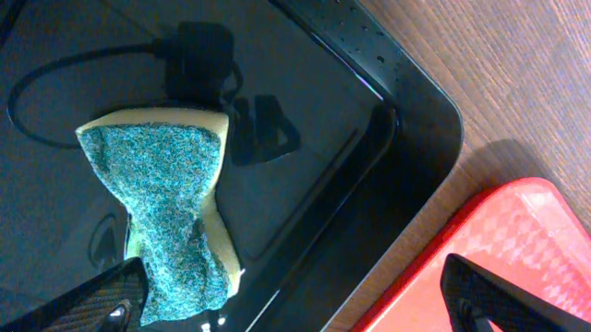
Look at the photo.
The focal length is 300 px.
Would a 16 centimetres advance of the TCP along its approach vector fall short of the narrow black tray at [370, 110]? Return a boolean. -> False
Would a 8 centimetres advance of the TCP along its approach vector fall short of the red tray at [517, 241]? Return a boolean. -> True
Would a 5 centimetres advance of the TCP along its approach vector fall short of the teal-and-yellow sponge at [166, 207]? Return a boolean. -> False
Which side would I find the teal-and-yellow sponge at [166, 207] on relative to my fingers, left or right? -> The teal-and-yellow sponge at [166, 207]? left.
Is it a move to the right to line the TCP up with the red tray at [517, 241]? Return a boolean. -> True
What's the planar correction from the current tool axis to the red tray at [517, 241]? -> The gripper should go 18.2 centimetres to the right and 8.9 centimetres down.
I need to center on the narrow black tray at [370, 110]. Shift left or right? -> Hmm, right.
